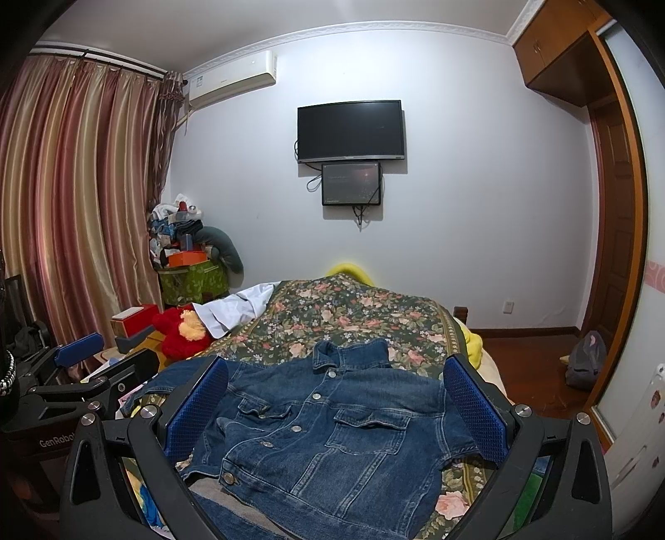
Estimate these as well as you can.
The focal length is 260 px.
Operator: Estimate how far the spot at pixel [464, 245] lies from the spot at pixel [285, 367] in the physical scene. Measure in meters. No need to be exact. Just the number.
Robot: 1.5
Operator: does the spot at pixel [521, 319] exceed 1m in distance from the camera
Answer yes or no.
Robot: Yes
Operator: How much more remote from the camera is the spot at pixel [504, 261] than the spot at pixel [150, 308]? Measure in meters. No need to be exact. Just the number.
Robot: 0.5
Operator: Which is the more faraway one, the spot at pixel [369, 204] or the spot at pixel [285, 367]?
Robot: spot at pixel [369, 204]
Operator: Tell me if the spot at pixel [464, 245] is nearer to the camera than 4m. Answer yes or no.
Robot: Yes
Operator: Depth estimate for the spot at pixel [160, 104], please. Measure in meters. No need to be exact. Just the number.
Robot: 1.5
